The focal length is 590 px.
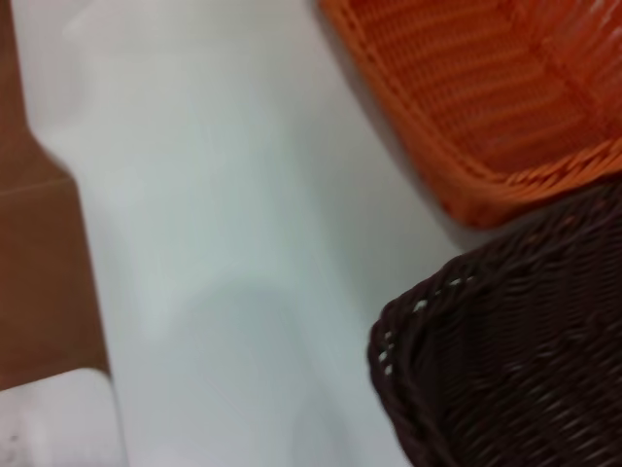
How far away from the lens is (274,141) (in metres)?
0.40

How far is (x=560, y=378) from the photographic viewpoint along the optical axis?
0.31 metres

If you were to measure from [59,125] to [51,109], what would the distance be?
15 millimetres

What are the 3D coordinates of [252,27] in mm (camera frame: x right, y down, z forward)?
(-49, -156, 446)

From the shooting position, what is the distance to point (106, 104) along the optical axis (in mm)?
406

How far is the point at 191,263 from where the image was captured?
0.35 metres

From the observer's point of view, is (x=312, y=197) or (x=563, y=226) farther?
(x=312, y=197)

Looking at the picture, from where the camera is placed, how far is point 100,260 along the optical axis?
0.35 m

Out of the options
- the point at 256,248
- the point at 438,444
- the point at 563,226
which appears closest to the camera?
the point at 438,444

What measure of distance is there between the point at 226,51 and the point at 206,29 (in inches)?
1.04

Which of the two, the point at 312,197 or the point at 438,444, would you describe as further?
the point at 312,197

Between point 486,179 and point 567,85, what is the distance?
18.3cm

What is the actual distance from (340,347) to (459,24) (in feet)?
0.86

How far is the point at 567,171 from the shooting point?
0.28m

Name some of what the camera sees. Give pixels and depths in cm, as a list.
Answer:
- brown basket (515,361): 31.2 cm
- orange basket (496,88): 41.2 cm

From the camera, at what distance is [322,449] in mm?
306

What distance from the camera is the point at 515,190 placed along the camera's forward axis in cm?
27.4

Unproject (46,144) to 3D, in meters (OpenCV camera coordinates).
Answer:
(-0.177, -0.059, 0.388)
